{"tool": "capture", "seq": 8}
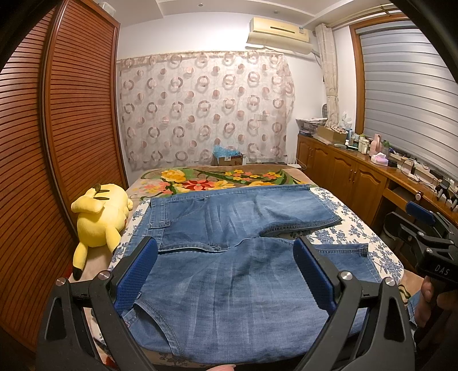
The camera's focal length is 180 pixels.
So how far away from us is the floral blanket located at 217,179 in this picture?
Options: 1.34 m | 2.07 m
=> 1.34 m
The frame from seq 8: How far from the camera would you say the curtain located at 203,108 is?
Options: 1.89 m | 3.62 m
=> 1.89 m
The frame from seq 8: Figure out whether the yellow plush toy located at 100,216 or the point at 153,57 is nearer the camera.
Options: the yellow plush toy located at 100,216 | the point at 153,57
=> the yellow plush toy located at 100,216
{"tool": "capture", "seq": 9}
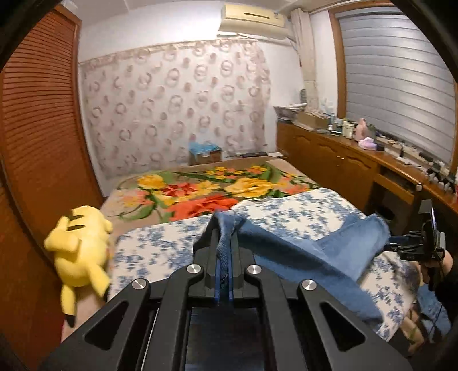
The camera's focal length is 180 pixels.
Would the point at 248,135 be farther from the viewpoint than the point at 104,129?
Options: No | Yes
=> Yes
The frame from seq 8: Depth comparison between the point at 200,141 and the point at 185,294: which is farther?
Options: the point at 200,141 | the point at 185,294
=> the point at 200,141
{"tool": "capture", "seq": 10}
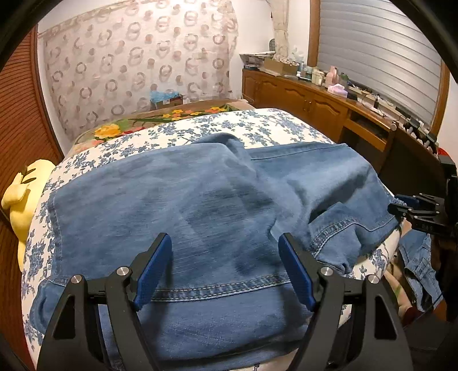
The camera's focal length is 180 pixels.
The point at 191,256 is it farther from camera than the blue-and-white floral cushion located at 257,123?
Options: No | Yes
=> No
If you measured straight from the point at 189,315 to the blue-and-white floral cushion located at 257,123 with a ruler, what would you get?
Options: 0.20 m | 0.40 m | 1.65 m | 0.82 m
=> 0.40 m
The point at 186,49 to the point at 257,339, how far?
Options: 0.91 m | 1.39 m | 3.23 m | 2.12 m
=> 2.12 m
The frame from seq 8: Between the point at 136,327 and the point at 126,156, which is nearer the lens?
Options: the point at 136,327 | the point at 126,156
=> the point at 136,327
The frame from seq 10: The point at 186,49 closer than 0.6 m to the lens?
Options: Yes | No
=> No
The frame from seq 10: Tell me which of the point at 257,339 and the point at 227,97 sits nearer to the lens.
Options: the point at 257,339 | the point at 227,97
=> the point at 257,339
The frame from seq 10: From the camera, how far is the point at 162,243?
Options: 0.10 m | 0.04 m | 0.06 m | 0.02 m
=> 0.10 m
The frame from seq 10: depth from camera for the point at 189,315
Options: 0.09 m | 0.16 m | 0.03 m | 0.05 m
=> 0.09 m
